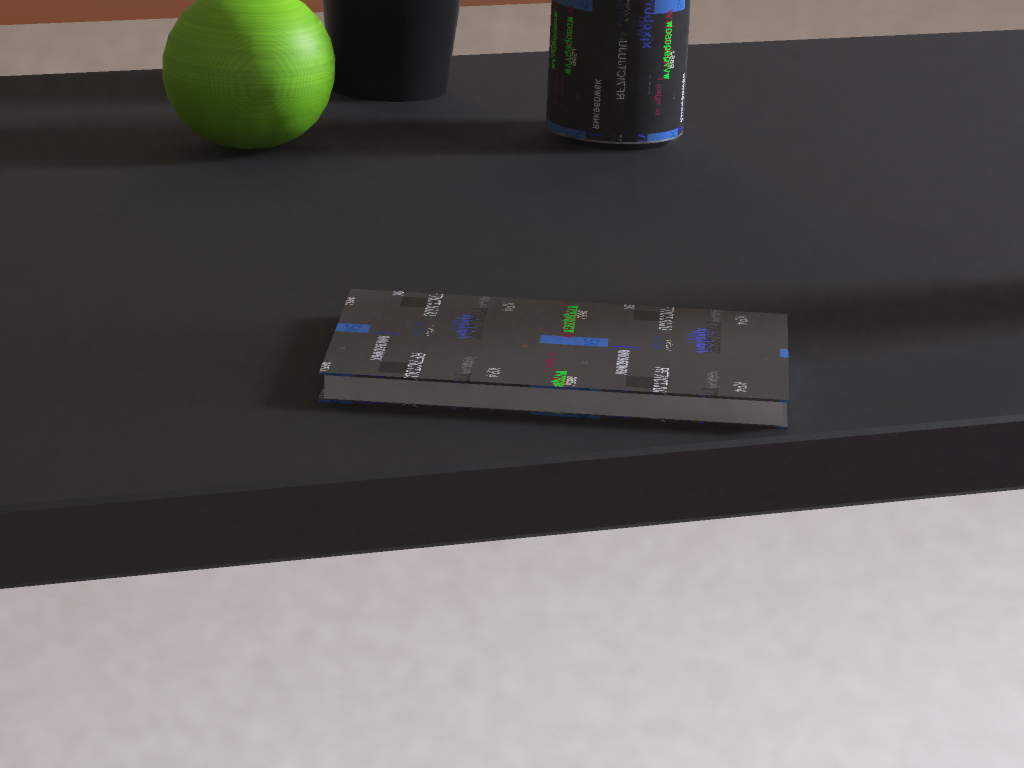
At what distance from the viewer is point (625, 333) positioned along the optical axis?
152.3cm

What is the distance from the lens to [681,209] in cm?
176.3

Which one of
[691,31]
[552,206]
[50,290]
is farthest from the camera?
[691,31]

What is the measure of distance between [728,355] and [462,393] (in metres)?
0.111

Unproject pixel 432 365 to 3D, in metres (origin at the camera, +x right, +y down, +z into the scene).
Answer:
(-0.030, -0.007, 1.470)

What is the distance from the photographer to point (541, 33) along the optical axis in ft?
21.503

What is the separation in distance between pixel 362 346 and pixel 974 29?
535.6cm

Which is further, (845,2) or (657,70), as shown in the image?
(845,2)

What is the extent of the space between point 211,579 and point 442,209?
2.203 m

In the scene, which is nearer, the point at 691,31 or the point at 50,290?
the point at 50,290

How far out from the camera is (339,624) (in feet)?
12.488

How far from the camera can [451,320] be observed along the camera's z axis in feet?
5.020

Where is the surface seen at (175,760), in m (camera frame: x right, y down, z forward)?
(-0.295, 0.331, 3.460)

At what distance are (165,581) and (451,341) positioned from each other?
243.1 cm

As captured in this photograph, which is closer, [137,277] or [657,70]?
[137,277]

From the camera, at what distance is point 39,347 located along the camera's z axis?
1511 millimetres

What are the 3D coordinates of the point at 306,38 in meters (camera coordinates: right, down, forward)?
(-0.094, -0.159, 1.809)

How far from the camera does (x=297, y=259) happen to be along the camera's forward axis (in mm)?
1652

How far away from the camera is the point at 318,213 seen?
172.8 centimetres

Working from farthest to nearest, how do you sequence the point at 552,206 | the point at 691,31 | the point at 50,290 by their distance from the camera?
1. the point at 691,31
2. the point at 552,206
3. the point at 50,290

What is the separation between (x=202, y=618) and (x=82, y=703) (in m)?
0.252

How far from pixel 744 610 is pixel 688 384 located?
244.9cm

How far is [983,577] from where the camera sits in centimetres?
402.0
